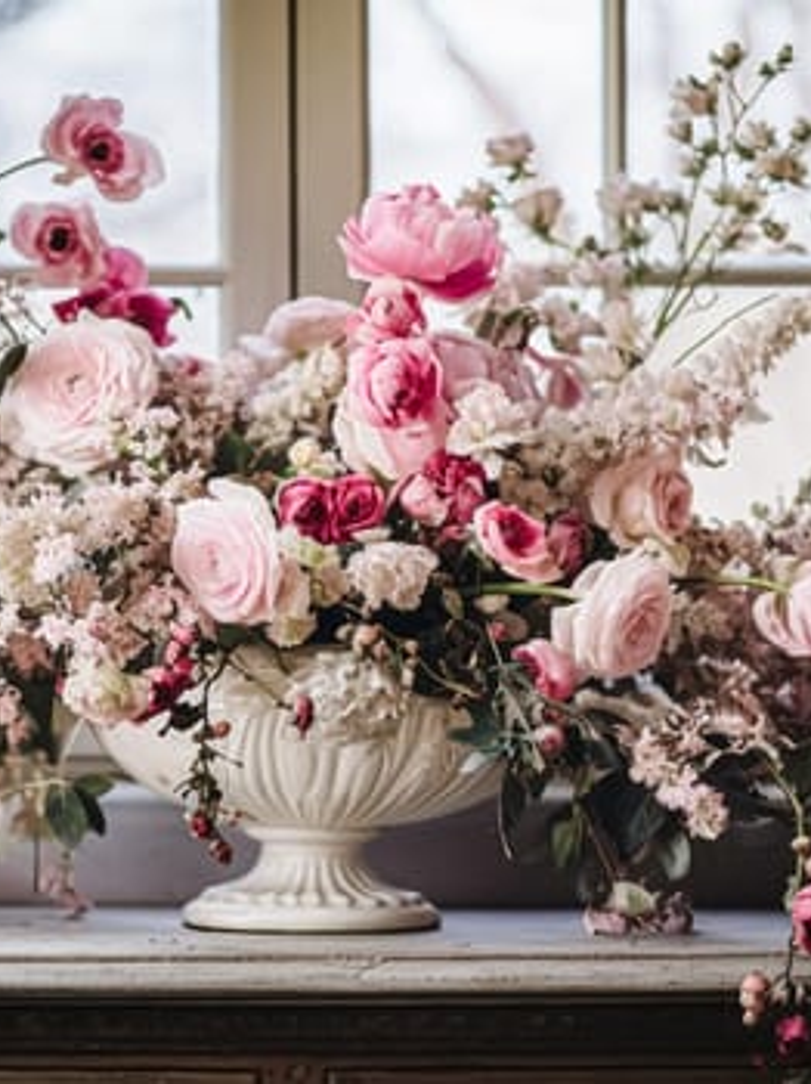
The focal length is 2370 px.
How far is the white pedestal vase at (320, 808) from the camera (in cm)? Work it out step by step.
Endpoints: (118, 766), (498, 768)
Actual size ≈ 30.8 cm
Apparent size = √((498 − 118)² + (768 − 766)²) = 380 px
Distance = focal length × actual size / apparent size = 2370 × 30.8 / 380 = 192.1 cm
